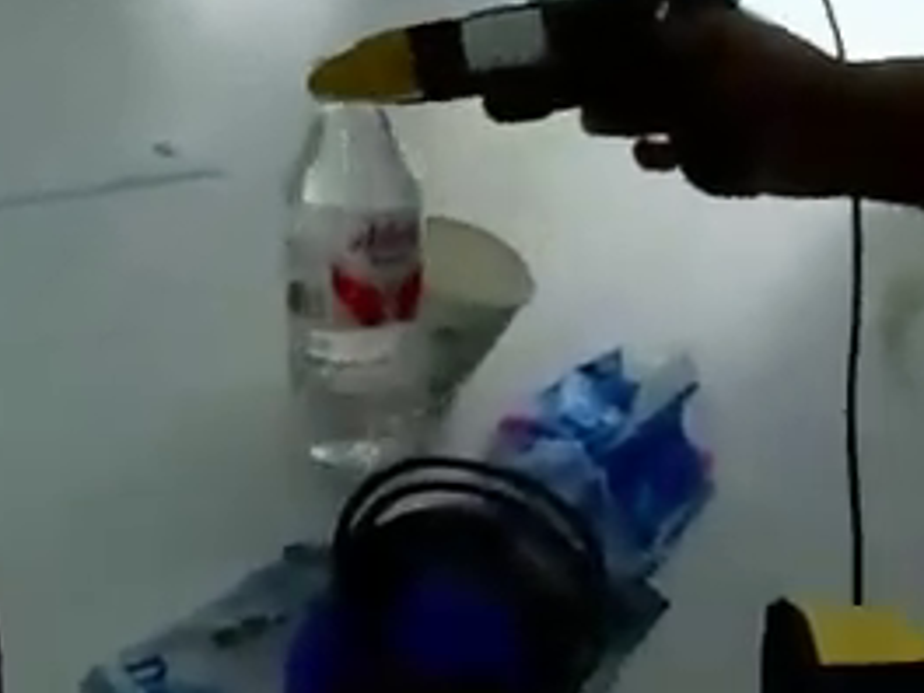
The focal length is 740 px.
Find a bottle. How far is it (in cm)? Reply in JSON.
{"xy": [355, 194], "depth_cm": 27.4}
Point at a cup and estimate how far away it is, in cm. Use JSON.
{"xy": [477, 281], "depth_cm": 36.9}
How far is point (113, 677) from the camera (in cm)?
21.2
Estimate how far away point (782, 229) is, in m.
0.725
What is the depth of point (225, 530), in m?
0.288
